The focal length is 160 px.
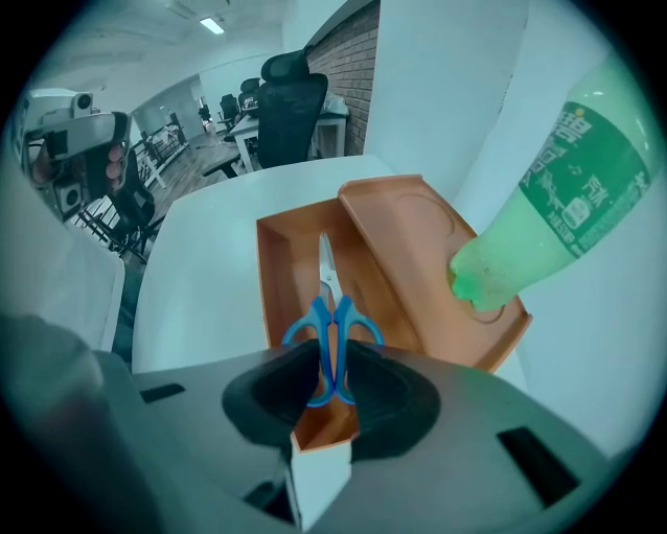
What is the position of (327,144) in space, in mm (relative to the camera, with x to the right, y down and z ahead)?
(-50, -1075, 1174)

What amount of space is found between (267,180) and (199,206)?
175 mm

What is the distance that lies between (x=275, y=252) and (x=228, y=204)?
19.2cm

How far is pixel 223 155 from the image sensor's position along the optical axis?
221.7 centimetres

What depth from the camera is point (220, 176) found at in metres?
1.82

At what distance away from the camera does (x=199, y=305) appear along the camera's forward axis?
18.3 cm

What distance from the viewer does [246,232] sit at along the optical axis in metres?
0.25

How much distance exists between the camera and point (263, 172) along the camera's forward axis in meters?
0.34

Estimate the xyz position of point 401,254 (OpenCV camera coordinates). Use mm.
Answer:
(66, -12, 144)

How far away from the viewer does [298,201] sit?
0.28m

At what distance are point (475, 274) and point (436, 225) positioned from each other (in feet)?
0.27

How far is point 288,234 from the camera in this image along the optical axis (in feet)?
0.72

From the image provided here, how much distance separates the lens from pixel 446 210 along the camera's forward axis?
0.18 m

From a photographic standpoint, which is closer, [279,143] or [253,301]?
[253,301]

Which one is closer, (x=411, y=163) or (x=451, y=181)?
(x=451, y=181)

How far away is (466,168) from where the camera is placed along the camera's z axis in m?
0.18

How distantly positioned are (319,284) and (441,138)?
32.4 cm

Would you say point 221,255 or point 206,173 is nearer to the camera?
point 221,255

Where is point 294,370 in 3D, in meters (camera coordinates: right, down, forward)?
(-0.022, 0.058, 0.077)

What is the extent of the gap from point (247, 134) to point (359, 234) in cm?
110.8

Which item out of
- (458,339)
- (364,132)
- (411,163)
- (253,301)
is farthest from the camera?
(364,132)

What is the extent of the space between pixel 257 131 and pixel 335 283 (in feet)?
3.79

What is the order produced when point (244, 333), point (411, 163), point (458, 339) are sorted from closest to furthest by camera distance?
point (458, 339)
point (244, 333)
point (411, 163)
